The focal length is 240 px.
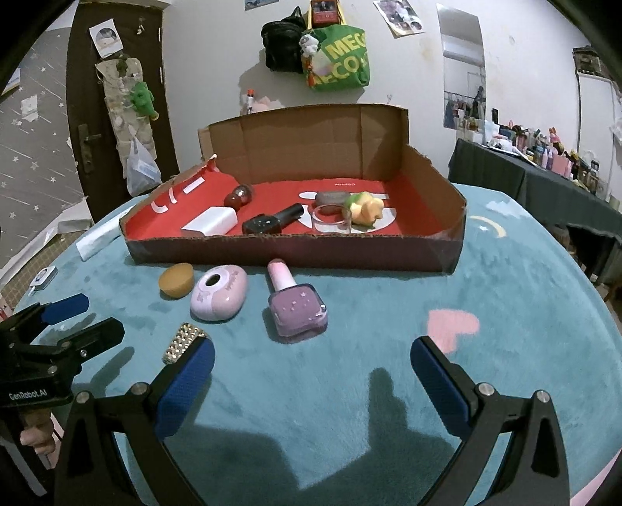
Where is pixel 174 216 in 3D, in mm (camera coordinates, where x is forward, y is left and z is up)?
(294, 197, 76)

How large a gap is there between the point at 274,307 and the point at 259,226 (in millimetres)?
110

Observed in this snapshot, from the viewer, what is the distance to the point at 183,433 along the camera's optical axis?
100 mm

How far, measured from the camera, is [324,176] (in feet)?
1.325

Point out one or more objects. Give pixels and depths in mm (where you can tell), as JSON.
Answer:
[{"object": "cardboard box", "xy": [295, 249], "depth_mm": 192}, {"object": "purple nail polish bottle", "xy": [295, 309], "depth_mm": 154}, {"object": "dark side table", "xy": [544, 175]}, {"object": "yellow-green toy", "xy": [365, 206], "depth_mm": 241}, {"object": "pink oval case", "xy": [219, 297], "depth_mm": 161}, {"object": "orange puff", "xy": [177, 280], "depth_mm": 190}]

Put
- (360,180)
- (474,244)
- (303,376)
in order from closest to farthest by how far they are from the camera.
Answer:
(303,376) → (474,244) → (360,180)

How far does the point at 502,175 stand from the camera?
0.692 metres

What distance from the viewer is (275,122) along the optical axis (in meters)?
0.352

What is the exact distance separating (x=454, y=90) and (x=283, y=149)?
1288mm

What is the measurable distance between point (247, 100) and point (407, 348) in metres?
1.399

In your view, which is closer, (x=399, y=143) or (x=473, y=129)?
(x=399, y=143)

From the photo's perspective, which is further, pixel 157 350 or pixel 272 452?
pixel 157 350

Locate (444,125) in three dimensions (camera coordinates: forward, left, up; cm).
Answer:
(104.0, -76.9, 84.0)

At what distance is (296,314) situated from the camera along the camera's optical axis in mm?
151

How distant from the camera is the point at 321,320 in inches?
5.93

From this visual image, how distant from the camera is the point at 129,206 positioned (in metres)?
0.481

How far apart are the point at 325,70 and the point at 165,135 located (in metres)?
1.100

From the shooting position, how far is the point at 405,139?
0.320 meters
